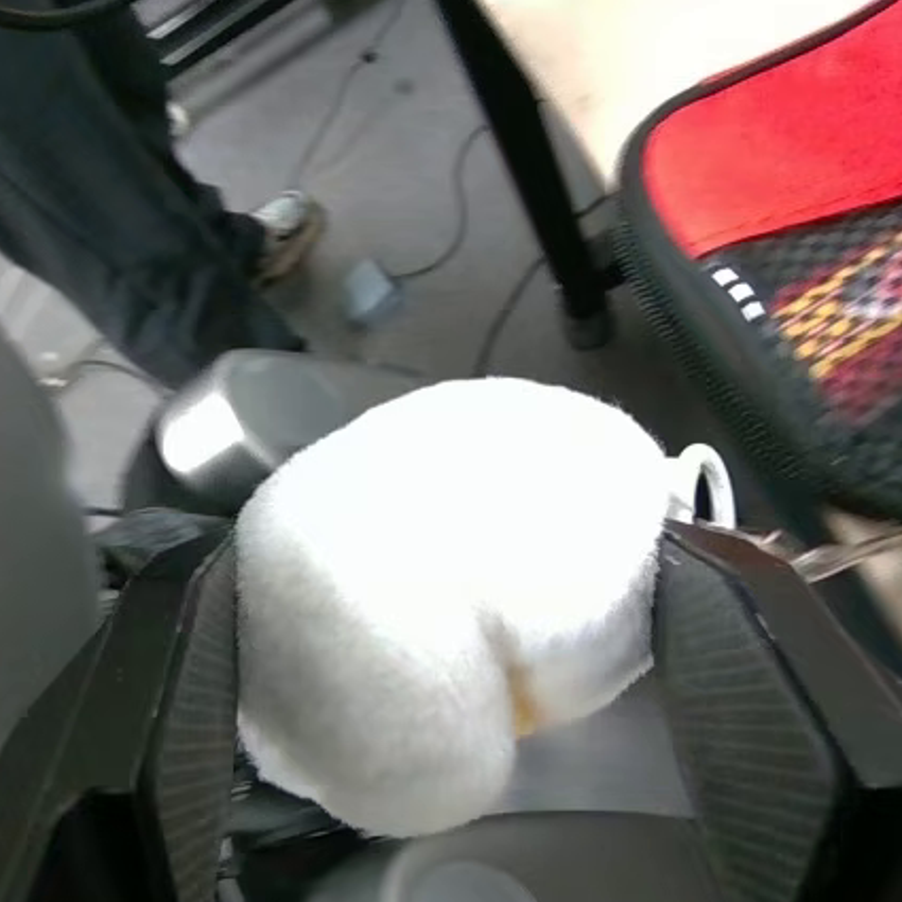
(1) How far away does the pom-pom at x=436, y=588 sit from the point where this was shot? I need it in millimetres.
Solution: ~89 millimetres.
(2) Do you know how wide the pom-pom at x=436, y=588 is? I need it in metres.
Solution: ~0.05 metres.
